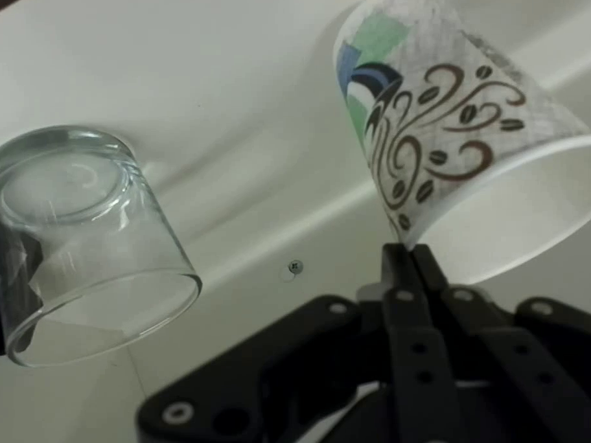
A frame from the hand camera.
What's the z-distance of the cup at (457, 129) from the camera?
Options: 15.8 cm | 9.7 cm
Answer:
15.8 cm
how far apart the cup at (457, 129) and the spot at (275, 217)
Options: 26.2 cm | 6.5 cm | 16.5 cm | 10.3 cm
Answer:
26.2 cm
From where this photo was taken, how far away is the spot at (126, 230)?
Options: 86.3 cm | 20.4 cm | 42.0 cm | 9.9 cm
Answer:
20.4 cm
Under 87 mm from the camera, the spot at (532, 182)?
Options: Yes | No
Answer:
No
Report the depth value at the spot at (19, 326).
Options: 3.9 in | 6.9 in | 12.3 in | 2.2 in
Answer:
6.9 in
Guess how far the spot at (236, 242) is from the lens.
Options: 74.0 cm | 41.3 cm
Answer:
41.3 cm
